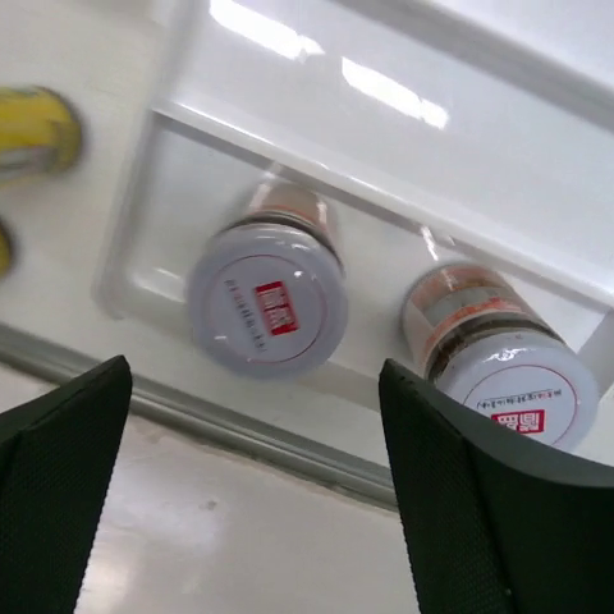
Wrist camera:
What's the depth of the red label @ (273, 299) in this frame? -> 0.183 meters.
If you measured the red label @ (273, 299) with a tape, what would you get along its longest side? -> 0.020 meters.
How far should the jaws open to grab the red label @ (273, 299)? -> 0.011 meters.
